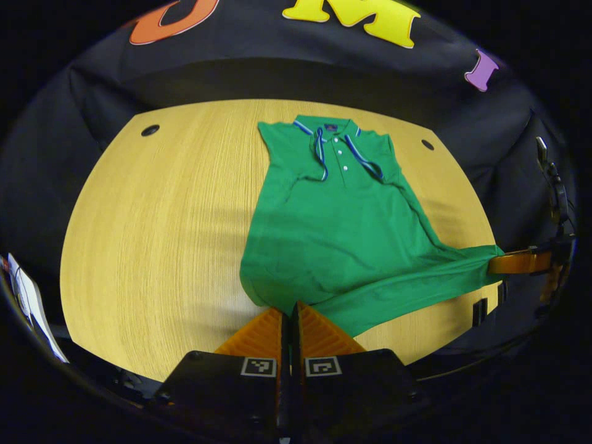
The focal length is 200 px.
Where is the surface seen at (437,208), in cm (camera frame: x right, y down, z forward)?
(32.1, -3.9, 36.3)

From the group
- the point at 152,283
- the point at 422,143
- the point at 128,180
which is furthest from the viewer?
the point at 422,143

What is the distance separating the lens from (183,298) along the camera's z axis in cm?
22.1

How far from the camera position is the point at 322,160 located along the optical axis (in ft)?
1.173

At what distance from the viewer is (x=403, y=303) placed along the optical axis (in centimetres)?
24.1

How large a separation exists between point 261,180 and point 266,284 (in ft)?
0.654

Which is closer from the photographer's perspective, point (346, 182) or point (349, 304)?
point (349, 304)

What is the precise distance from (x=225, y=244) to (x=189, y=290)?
94 mm

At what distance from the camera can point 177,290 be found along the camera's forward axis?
0.224 metres

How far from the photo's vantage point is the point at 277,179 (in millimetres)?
334

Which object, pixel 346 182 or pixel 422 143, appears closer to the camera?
pixel 346 182

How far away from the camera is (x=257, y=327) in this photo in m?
0.109

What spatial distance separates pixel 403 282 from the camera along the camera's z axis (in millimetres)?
247

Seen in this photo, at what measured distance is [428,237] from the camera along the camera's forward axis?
1.001 ft

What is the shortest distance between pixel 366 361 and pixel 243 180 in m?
0.333

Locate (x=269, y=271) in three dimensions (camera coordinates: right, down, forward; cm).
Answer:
(-3.6, 7.5, 25.6)

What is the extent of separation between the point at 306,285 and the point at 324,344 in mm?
167
